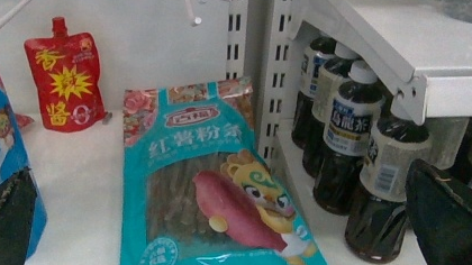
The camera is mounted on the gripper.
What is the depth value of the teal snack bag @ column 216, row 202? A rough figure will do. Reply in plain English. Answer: Its depth is about 48 cm.
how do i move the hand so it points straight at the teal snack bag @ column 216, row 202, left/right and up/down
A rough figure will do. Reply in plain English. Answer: Adjust 4 cm to the right and 28 cm down.
